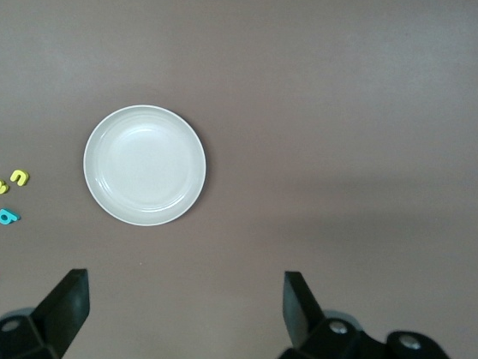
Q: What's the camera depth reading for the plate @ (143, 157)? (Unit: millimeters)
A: 554 mm.
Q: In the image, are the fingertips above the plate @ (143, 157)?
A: No.
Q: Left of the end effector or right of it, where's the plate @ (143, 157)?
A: Left.
